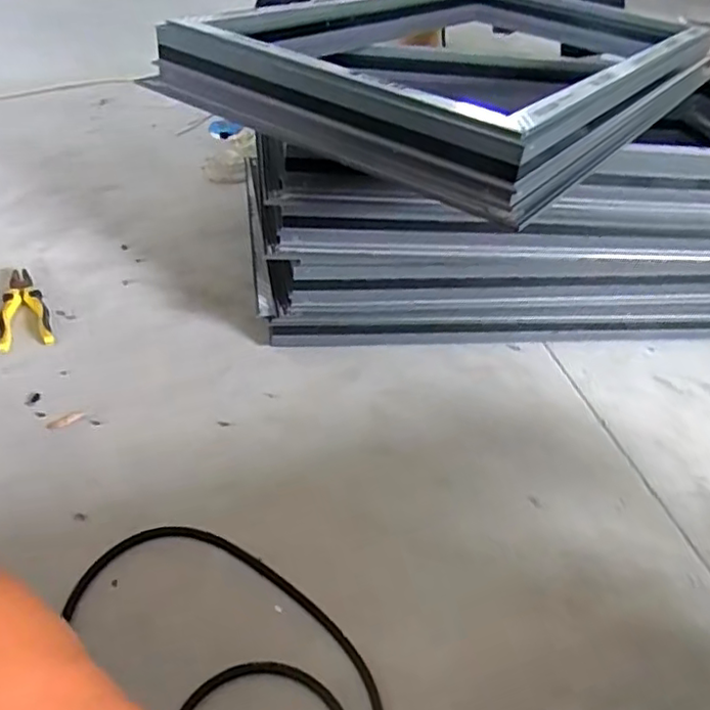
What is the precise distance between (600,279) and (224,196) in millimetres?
759

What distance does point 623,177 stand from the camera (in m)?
0.844

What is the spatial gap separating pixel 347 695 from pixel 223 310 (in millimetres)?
619

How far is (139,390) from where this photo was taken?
0.850 metres

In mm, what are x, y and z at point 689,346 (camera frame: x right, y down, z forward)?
(534, -14, 1037)

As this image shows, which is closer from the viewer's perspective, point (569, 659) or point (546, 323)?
point (569, 659)

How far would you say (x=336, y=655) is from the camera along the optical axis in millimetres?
607

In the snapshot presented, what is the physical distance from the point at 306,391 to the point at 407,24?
2.412 ft

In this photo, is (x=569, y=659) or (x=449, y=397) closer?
(x=569, y=659)

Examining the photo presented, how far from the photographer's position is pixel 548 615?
2.144 ft

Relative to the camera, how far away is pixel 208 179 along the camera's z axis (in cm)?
136.6

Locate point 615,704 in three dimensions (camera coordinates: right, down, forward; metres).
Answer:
(0.231, 0.310, 0.581)

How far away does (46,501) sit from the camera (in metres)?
0.707

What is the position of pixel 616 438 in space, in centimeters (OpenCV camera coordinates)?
(35.4, 11.3, 88.1)

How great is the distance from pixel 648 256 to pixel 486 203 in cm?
41.5

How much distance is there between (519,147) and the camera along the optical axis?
604 mm

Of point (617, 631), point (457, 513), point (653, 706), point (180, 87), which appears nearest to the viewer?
point (653, 706)

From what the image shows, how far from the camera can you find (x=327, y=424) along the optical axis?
83.8 cm

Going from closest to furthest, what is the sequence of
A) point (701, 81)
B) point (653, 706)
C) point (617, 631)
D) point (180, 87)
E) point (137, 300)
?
point (653, 706), point (617, 631), point (180, 87), point (137, 300), point (701, 81)

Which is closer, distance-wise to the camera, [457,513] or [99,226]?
[457,513]

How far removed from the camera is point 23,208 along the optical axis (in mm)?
1188

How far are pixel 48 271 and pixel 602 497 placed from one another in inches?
34.46

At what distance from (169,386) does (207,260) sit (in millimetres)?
314
